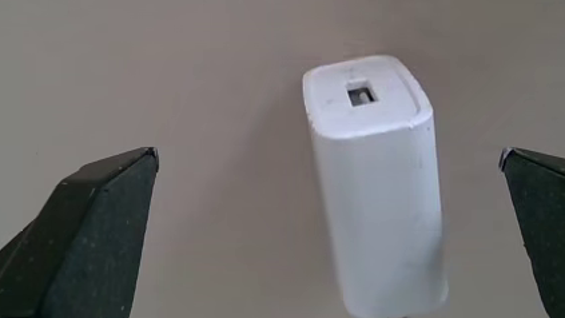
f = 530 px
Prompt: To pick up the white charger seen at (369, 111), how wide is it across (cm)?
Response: 2.2 cm.

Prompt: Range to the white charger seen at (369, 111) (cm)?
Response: 10.3 cm.

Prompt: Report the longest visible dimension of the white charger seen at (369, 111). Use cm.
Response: 5.8 cm.

